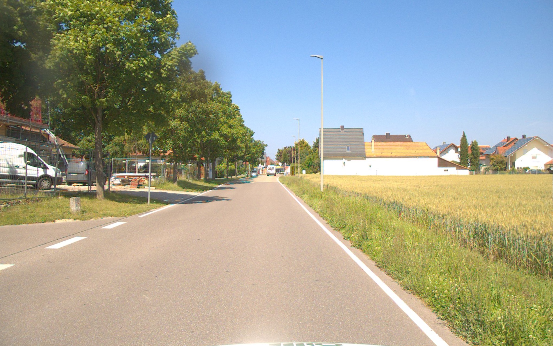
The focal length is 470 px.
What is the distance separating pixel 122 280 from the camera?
251 inches

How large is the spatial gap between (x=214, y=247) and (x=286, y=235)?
2.45 meters

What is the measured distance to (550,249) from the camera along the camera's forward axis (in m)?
6.66

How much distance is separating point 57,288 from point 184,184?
34435 mm

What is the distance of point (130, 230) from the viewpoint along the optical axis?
1165 centimetres

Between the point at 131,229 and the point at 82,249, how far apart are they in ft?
9.93

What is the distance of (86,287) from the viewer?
6170mm

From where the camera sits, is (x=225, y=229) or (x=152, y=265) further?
(x=225, y=229)

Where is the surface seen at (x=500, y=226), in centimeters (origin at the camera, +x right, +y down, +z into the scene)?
(387, 95, 821)

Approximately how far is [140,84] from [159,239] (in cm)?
941

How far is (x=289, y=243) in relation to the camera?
9.94 m

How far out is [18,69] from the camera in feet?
56.7

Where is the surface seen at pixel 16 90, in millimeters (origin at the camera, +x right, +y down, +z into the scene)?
(-10954, -3157, 19266)

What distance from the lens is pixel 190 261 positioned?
26.0ft

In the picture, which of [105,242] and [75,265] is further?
[105,242]

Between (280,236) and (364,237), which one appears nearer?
(364,237)

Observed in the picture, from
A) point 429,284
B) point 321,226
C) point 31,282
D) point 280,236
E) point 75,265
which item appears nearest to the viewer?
point 429,284

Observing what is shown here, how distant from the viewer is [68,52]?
1537 cm

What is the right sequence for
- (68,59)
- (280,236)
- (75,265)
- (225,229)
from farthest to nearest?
1. (68,59)
2. (225,229)
3. (280,236)
4. (75,265)

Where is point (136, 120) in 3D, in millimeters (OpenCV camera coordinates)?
(-5849, -1888, 18772)

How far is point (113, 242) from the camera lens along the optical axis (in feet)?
32.3

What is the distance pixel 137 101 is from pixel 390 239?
13.1 meters

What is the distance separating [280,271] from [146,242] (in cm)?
386
